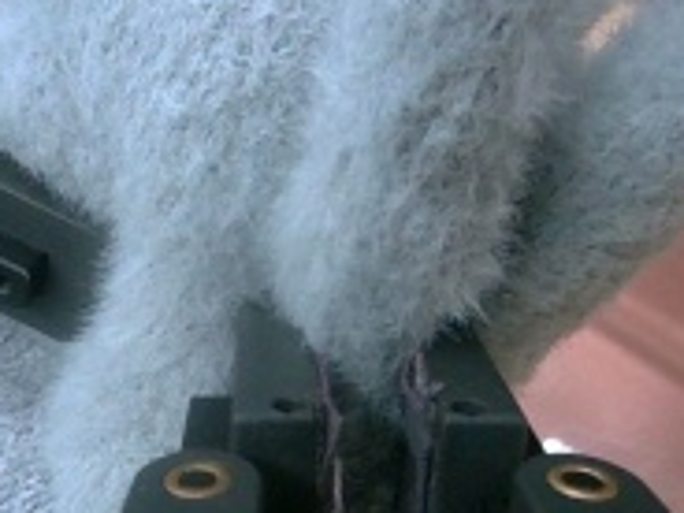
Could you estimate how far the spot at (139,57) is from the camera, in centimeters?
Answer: 11 cm.
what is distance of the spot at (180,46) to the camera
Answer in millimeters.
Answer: 108 mm.
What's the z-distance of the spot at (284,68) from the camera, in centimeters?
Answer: 9 cm.
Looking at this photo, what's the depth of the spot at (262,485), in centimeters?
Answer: 7 cm.
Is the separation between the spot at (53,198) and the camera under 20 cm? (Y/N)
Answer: Y.
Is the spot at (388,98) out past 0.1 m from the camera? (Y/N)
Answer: N.
